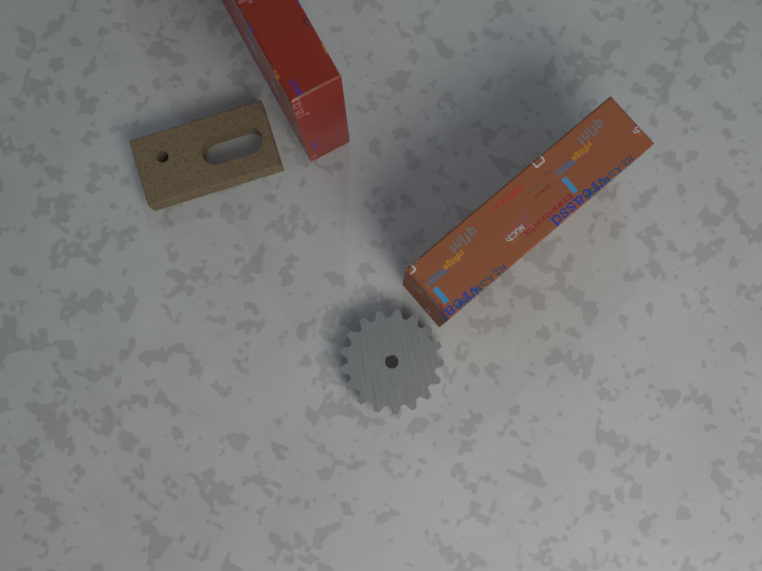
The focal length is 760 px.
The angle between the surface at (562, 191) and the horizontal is 0 deg.
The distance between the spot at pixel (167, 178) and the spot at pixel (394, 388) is 16 centimeters.
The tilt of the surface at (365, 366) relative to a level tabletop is 0 deg.
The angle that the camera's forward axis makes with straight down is 7 deg.
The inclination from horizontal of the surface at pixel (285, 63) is 0 deg.
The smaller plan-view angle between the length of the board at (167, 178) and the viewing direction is 72 deg.
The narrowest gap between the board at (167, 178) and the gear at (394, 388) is 9 centimeters.
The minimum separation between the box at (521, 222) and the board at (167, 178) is 9 centimeters.
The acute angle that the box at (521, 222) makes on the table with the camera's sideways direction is 40 deg.
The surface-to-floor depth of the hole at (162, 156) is 1 centimeter.
